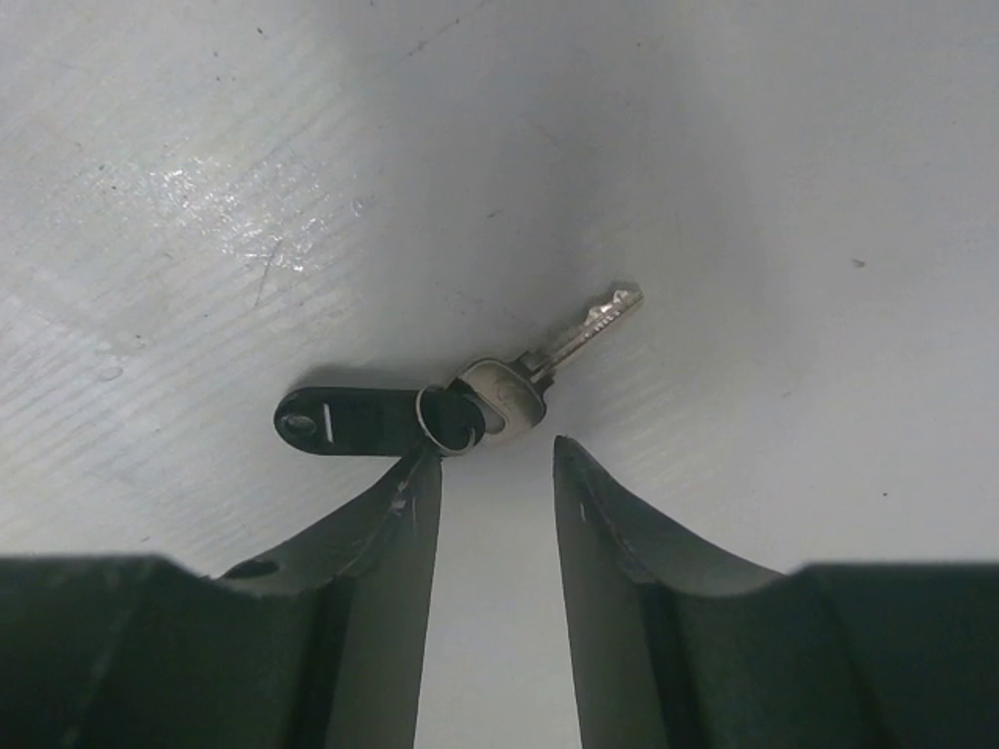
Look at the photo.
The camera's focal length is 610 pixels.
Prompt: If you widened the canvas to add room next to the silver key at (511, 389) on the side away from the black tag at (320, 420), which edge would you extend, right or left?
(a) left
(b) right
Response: (b)

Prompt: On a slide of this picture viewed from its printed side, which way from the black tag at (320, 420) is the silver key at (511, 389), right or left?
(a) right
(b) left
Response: (a)

